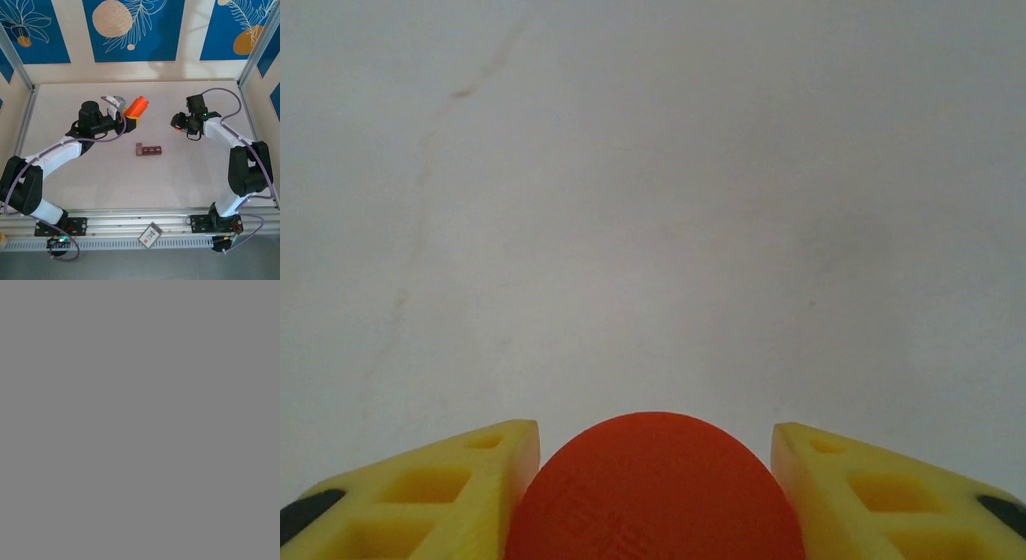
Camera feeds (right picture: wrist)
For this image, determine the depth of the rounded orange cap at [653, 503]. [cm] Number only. 7.1
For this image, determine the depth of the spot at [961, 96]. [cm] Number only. 12.8
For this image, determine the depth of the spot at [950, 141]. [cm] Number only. 13.0
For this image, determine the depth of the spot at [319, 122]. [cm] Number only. 22.3
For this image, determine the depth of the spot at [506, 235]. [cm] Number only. 18.7
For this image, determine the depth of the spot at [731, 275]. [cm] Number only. 15.5
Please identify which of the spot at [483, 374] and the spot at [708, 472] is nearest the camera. spot at [708, 472]
